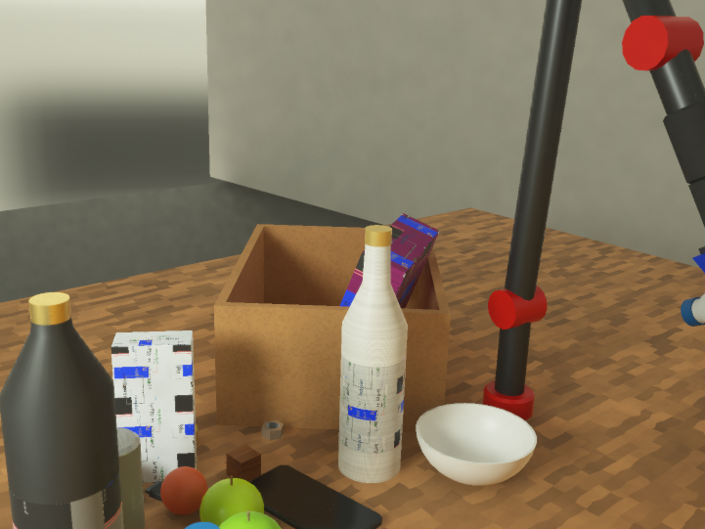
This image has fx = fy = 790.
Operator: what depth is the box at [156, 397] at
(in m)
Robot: 0.890 meters.
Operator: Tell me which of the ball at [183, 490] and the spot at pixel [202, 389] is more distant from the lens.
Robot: The spot at pixel [202, 389].
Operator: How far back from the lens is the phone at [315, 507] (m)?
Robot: 0.873 meters.
